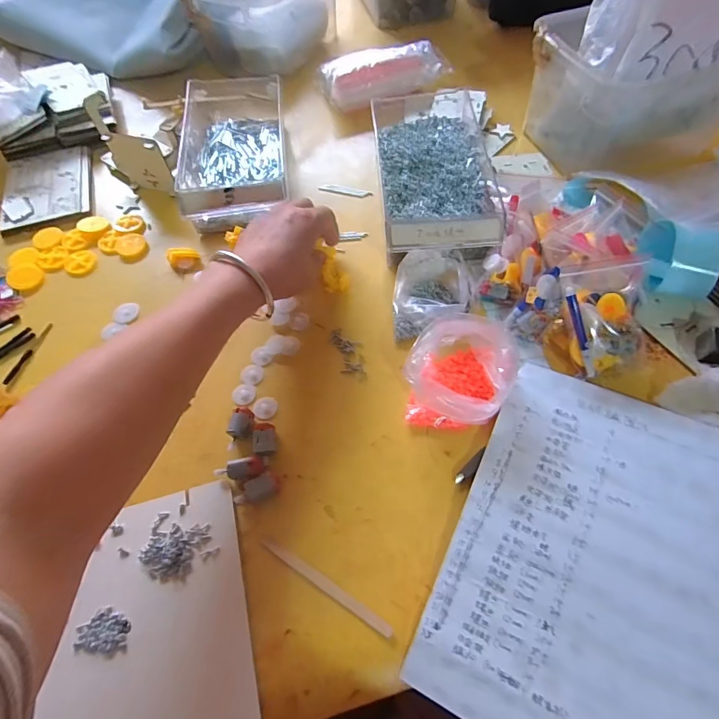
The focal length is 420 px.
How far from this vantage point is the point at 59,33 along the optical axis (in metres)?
0.760

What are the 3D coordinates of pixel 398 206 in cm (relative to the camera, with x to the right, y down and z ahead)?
(4.4, -17.1, 47.3)

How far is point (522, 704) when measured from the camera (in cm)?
27.4

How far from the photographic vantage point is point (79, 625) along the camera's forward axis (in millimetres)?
308

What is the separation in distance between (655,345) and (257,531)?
1.359 feet

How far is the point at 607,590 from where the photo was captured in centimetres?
29.6

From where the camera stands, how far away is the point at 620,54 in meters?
0.458

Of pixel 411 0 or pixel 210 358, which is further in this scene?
pixel 411 0

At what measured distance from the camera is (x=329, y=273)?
1.522 feet

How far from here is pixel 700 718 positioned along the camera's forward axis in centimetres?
26.3

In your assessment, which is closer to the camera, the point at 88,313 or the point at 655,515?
the point at 655,515

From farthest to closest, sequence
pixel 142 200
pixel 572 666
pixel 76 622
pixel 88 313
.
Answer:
pixel 142 200
pixel 88 313
pixel 76 622
pixel 572 666

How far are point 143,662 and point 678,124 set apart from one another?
754 mm

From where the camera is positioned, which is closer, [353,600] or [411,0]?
[353,600]

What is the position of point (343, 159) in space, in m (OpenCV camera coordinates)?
(-0.024, -0.296, 0.625)

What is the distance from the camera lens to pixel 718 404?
0.364 metres

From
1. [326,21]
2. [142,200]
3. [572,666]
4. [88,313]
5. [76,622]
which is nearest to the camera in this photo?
[572,666]

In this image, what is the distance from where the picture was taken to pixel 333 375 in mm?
409

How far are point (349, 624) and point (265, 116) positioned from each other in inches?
26.02

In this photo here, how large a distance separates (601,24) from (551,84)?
0.230 feet

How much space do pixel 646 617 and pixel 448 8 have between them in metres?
0.976

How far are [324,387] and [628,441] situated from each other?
0.267 metres

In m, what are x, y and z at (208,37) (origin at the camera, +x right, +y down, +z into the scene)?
(-0.236, -0.504, 0.665)
